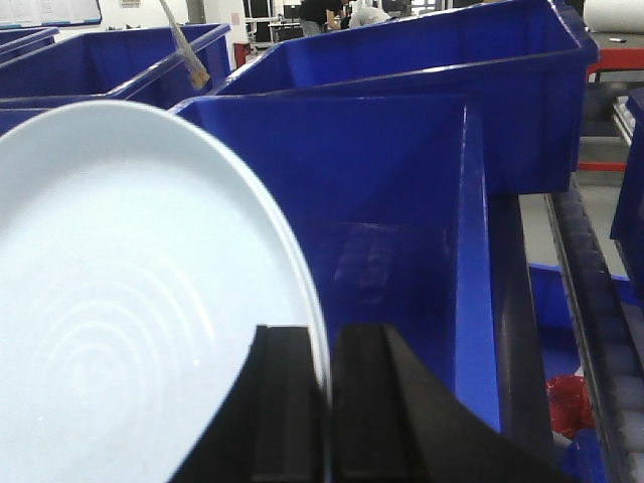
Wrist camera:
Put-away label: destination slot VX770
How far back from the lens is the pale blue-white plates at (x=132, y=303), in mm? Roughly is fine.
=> 164 millimeters
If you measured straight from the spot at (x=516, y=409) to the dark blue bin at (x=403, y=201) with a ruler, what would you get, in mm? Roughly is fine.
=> 285 millimeters
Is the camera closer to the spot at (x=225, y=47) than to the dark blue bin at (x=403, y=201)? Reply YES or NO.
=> NO
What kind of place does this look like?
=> A warehouse or industrial workspace
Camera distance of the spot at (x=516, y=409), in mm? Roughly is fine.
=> 378 millimeters
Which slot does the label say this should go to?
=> VX770
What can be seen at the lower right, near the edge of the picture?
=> There is a small, crumpled-looking red item there, partly hidden from view.
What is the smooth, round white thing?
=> Possibly a suction cup or a plate
